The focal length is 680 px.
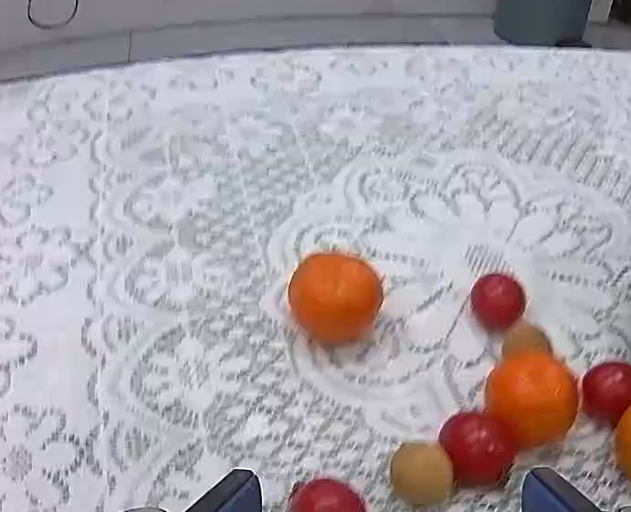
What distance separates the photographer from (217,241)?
1.329 ft

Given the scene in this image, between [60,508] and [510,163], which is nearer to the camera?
[60,508]

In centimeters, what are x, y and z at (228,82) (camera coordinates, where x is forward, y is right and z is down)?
(56.4, -7.5, -14.7)

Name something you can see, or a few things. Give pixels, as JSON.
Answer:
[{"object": "lace cloth", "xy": [22, 259]}]

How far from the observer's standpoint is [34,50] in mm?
1626

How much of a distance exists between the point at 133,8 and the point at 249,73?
1240 millimetres

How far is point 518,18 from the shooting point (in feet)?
5.577

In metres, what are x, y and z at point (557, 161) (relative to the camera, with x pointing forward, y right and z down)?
(0.493, 0.182, -0.074)

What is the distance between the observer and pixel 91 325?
34.8 centimetres

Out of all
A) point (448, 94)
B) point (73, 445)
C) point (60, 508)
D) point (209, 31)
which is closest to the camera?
point (60, 508)

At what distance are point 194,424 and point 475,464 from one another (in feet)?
0.420

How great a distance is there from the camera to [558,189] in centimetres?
46.4

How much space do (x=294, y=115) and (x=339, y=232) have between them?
0.147 metres

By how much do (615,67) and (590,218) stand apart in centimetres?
30.6

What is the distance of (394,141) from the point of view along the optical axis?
49.8cm

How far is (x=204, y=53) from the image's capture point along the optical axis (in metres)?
1.596

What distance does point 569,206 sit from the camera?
44.6 cm

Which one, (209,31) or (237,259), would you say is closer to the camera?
(237,259)
